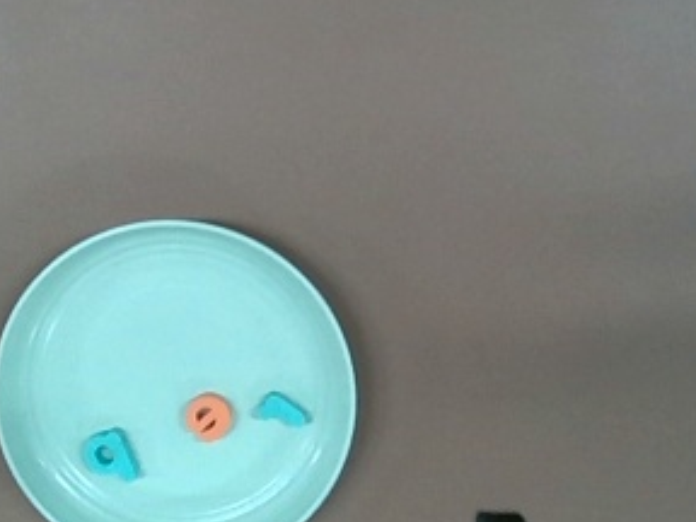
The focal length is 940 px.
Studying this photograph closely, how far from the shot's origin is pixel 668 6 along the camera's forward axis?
49.8cm

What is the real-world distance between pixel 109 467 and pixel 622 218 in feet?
1.03

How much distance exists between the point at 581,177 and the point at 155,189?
231mm

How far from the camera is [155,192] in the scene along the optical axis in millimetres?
506

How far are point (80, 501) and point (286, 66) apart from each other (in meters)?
0.27

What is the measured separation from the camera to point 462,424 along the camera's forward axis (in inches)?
21.26

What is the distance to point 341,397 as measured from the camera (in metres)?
0.52

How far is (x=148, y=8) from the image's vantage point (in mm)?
486

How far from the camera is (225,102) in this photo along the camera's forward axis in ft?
1.63

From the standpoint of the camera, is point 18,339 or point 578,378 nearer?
point 18,339

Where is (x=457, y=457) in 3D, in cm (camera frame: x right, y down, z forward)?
(6.1, 11.0, 54.4)

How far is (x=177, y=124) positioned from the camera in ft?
1.64

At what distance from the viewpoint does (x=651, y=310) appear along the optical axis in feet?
1.74

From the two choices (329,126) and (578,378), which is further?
(578,378)

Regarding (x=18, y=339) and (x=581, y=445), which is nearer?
(x=18, y=339)

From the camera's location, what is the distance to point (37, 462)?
1.709 ft

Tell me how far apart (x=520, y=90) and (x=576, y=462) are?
0.695ft

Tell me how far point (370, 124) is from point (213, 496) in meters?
0.23

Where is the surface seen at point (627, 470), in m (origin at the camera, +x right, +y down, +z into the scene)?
(0.156, 0.117, 0.549)

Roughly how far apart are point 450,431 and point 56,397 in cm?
22.3

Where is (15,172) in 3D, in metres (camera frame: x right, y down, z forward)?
(-0.183, -0.048, 0.500)
